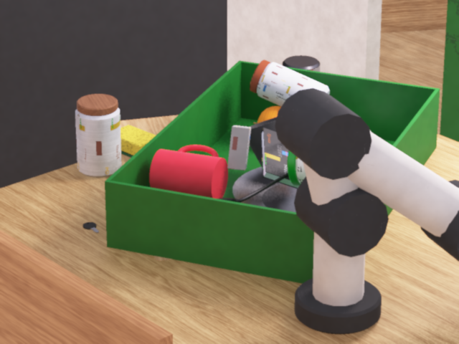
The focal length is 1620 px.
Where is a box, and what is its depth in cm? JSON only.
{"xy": [239, 147], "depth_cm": 275.4}
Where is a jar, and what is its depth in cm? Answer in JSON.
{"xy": [98, 135], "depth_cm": 290.0}
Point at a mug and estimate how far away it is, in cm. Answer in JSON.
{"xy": [189, 172], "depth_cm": 271.9}
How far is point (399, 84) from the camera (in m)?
3.03
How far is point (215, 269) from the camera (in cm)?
262.0
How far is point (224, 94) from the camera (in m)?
3.08
